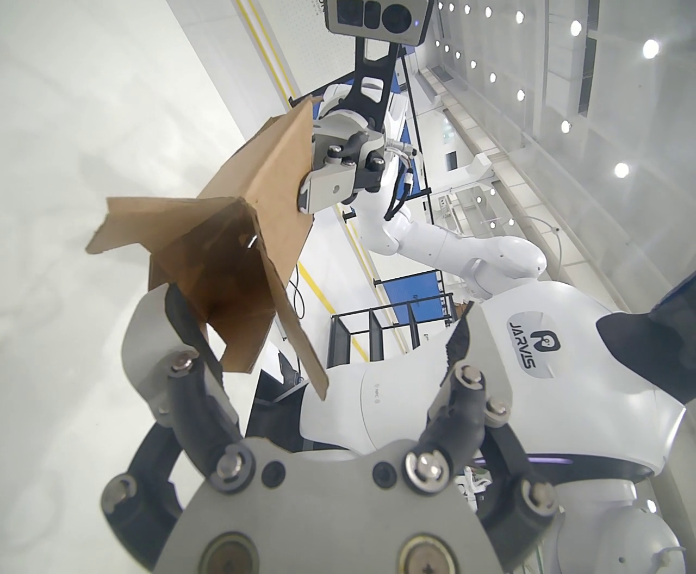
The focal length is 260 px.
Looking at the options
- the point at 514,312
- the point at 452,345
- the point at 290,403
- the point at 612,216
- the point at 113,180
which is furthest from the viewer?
the point at 612,216

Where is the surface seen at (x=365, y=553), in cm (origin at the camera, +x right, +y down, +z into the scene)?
(0.6, 4.8, 4.5)

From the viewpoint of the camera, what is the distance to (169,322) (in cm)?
8.8

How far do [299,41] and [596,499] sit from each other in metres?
3.253

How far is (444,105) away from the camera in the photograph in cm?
574.6

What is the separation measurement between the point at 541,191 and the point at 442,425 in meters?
6.116

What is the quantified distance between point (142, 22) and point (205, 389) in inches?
24.01

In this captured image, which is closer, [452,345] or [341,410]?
[452,345]

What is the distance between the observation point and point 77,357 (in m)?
0.240

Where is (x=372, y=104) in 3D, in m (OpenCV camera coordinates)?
(0.036, -0.169, 0.230)

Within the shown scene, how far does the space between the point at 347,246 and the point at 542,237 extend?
137.63 inches

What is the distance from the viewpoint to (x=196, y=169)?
443 millimetres

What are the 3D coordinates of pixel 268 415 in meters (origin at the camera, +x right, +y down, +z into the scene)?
(-0.189, 0.364, 0.757)

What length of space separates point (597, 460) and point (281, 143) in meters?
0.454

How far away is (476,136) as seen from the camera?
5382mm

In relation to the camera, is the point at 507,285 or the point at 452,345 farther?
the point at 507,285

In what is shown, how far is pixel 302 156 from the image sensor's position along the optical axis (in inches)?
5.34

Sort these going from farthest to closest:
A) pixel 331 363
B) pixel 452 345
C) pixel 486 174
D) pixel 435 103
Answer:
pixel 435 103
pixel 486 174
pixel 331 363
pixel 452 345

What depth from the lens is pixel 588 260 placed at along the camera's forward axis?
391.6cm

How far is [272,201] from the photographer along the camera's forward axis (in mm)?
114

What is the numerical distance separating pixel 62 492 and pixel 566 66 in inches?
235.31

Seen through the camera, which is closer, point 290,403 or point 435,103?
point 290,403

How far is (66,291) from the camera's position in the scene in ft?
0.793
